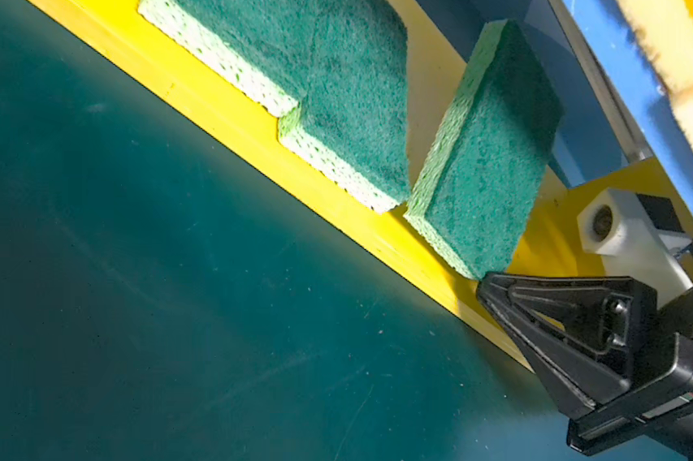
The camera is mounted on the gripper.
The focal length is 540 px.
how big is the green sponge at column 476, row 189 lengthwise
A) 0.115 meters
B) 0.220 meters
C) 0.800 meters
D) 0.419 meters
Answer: A
